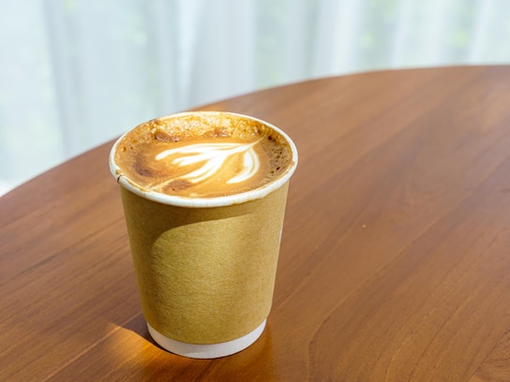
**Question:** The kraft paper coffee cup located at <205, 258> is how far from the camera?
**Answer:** 44.6 centimeters

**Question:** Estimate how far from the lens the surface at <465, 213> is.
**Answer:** 59.6 centimeters

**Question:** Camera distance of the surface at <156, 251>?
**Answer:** 44.9 centimeters

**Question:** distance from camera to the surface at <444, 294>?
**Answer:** 52.8 centimeters

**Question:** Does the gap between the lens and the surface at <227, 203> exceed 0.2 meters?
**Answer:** yes

